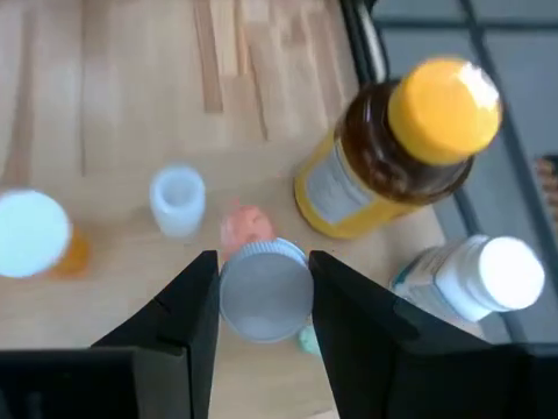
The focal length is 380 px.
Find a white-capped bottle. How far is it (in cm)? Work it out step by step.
Position in the image: (264, 290)
Edges: (266, 240), (266, 342)
Size in pixels = 342 - 240 = 102 px
Actual size ≈ 2.8 cm
Depth = focal length * actual size / size in pixels = 380 * 2.8 / 102 = 10.4 cm
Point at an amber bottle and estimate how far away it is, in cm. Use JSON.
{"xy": [396, 151], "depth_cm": 18.1}
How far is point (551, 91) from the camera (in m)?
1.62
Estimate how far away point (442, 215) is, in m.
0.31
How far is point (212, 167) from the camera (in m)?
0.29
